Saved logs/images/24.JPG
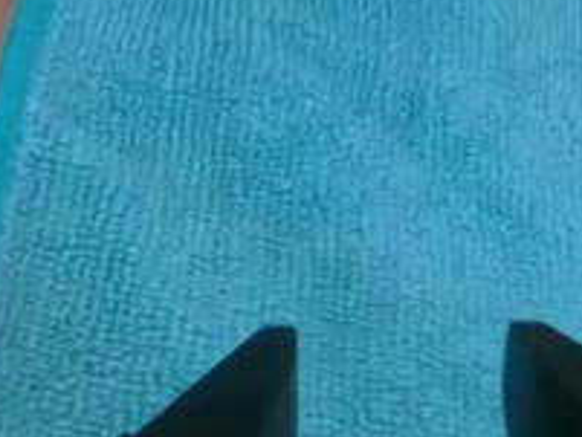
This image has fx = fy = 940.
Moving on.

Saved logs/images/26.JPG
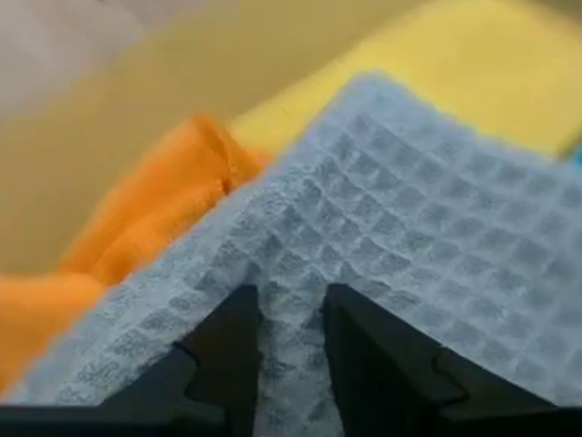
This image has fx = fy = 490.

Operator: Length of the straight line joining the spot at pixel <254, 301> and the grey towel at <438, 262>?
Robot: 1.9 inches
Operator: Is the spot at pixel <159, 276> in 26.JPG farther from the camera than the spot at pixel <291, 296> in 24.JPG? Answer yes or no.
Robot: no
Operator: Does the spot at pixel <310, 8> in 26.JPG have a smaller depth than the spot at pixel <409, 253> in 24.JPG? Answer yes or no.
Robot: no
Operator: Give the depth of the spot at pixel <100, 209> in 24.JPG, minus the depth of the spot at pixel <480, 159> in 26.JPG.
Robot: 0.9 inches
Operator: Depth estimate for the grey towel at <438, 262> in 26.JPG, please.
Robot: 4.7 inches
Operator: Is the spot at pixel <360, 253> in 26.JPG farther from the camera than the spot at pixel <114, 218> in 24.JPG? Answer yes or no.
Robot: no
